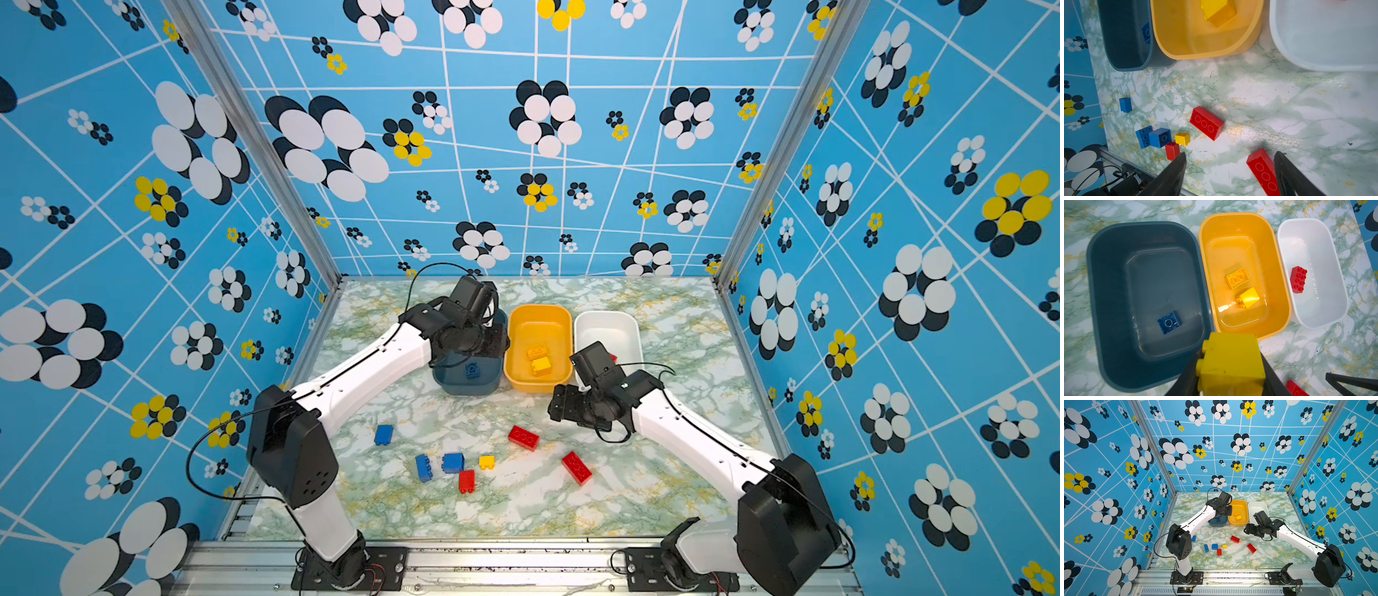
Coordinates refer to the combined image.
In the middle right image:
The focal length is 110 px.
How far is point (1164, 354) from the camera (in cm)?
22.4
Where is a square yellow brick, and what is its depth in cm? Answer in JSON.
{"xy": [1231, 357], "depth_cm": 7.5}
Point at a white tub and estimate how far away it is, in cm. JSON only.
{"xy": [1335, 267], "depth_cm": 27.8}
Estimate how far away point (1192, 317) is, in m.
0.243
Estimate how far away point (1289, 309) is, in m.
0.228
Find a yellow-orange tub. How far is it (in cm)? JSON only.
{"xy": [1283, 295], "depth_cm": 24.0}
